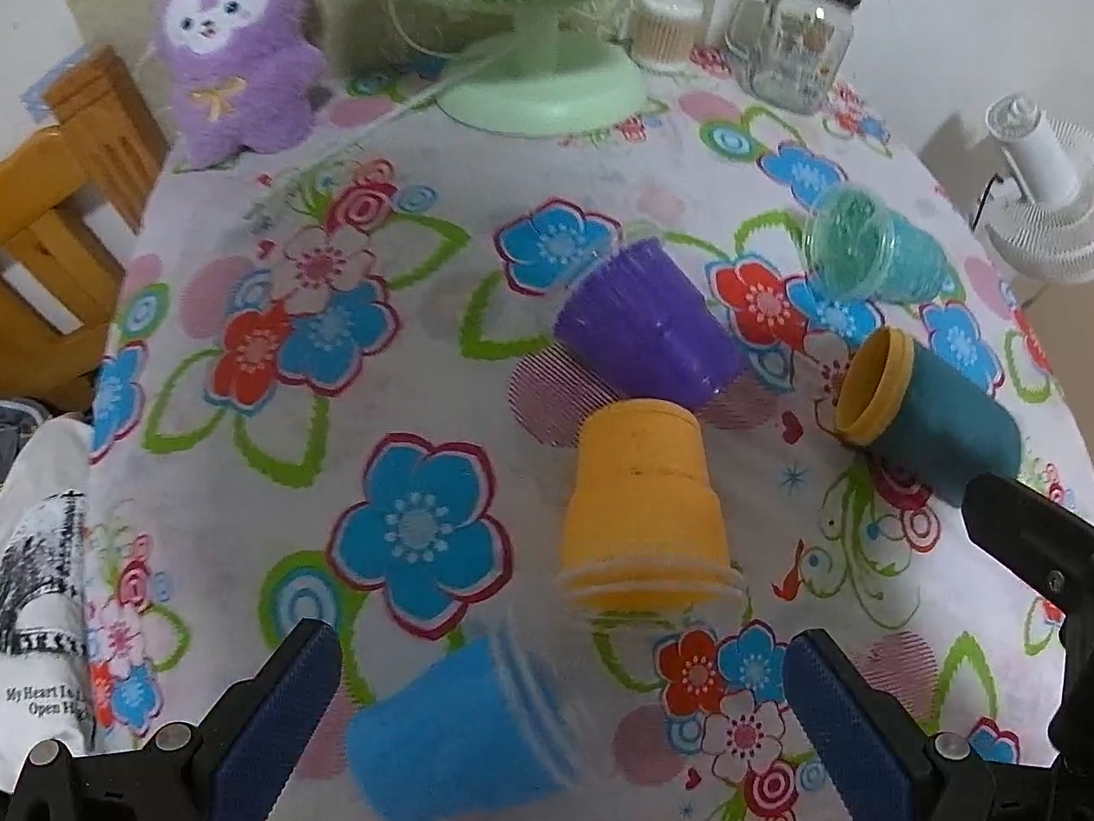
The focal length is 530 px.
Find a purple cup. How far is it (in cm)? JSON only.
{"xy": [638, 322], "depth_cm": 21.1}
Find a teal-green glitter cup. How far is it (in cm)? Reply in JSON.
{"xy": [859, 252], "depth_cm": 25.6}
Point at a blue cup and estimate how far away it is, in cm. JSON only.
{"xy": [478, 733], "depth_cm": 15.1}
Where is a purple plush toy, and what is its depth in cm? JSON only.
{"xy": [242, 63], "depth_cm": 25.1}
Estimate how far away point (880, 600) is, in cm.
23.3
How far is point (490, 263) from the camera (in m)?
0.291
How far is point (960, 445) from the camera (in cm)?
21.4
